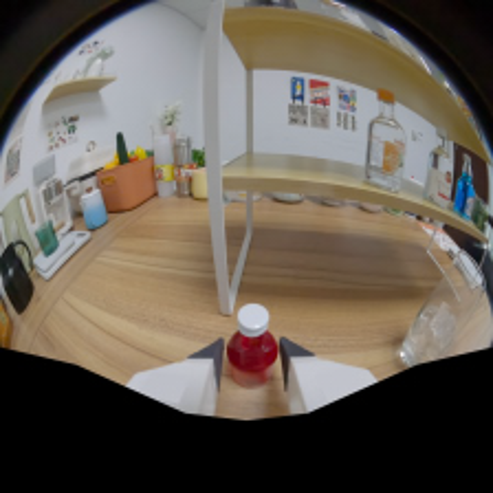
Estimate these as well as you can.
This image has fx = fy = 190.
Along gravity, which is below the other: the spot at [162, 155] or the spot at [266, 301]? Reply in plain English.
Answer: The spot at [266, 301] is lower.
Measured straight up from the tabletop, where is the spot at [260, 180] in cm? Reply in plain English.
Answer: Its height is 15.6cm.
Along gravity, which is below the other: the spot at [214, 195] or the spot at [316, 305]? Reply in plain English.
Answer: It's the spot at [316, 305].
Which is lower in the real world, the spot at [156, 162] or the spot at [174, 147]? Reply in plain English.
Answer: The spot at [156, 162] is lower.
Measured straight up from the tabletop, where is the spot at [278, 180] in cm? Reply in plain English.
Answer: It's 15.7cm up.
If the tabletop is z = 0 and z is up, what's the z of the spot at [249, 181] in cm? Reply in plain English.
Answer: It's 15.5cm up.
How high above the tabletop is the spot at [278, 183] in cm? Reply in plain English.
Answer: It's 15.4cm up.
